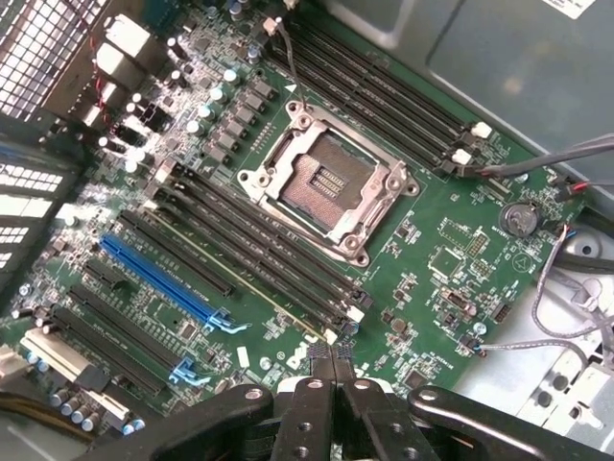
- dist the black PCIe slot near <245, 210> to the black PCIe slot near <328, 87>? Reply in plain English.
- Straight-line distance, the black PCIe slot near <245, 210> to the black PCIe slot near <328, 87>: 9.7 centimeters.
